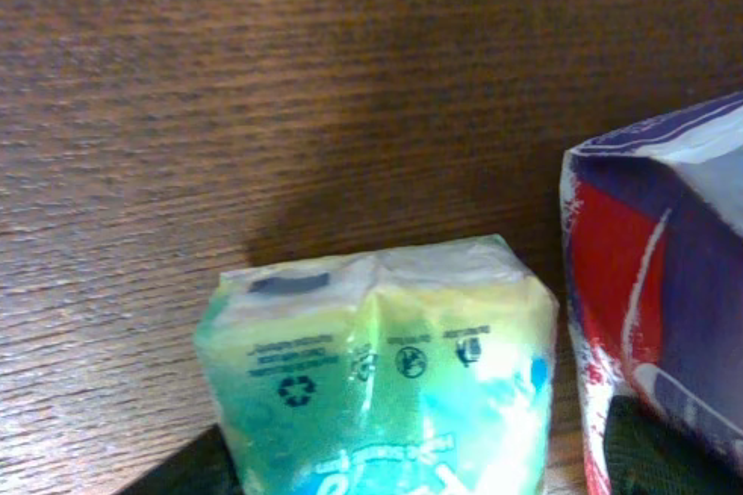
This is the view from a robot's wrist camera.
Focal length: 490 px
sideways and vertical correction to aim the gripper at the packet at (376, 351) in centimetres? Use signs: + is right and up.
(-1, 3)
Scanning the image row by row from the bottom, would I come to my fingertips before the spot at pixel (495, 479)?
no
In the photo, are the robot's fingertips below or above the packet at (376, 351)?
below
